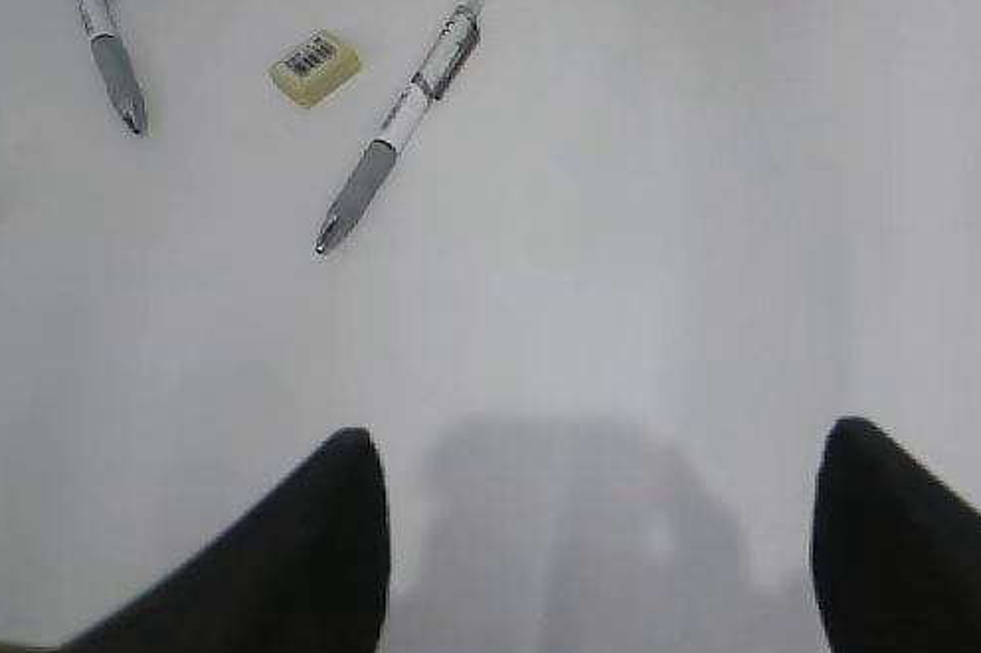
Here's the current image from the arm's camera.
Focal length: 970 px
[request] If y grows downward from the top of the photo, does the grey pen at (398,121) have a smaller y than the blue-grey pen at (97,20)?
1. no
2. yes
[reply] 1. no
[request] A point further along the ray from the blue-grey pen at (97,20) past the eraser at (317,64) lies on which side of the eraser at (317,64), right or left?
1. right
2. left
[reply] 1. right
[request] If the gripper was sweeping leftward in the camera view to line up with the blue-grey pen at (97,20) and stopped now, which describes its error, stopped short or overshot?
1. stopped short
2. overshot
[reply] 1. stopped short
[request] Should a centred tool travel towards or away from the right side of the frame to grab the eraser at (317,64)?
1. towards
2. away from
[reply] 2. away from
